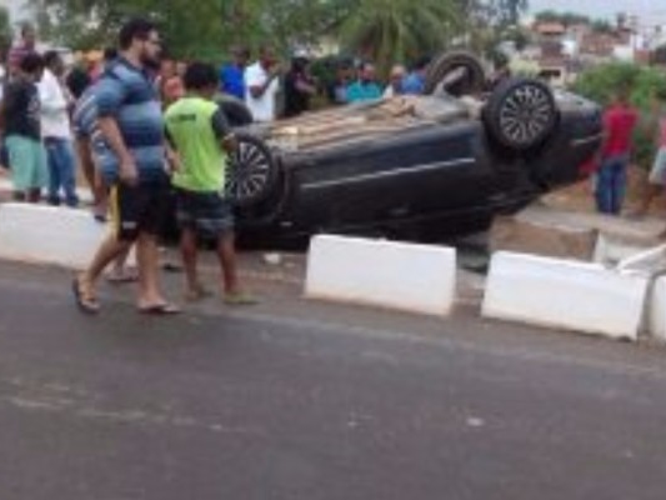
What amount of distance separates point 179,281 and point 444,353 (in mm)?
2543

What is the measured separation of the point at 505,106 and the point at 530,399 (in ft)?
15.7

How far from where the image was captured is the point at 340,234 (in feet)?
39.2

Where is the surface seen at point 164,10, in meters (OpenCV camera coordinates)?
(-2.40, -3.40, 21.72)

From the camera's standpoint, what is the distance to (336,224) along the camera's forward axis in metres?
12.0

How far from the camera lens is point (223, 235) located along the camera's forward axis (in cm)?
943

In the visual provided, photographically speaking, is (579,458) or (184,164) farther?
(184,164)

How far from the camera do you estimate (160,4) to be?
21.7m

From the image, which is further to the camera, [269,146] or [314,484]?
[269,146]

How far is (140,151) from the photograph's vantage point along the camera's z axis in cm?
886

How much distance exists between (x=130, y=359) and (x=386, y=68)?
22.9 metres

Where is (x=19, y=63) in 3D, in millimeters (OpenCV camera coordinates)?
(-2684, -1599, 13078)

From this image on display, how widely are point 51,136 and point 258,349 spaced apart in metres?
5.72

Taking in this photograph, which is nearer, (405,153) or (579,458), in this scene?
(579,458)

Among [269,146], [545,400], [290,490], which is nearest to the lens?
[290,490]

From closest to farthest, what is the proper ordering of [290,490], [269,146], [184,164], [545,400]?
[290,490] < [545,400] < [184,164] < [269,146]

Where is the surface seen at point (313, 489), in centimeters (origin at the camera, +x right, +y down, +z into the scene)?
(-8, 92, 588)

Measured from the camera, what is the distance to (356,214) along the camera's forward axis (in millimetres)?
11944

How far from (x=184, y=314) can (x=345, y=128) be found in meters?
3.58

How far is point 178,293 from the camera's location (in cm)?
992

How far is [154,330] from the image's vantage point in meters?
8.59

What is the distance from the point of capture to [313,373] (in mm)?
7829

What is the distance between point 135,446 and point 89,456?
0.76ft
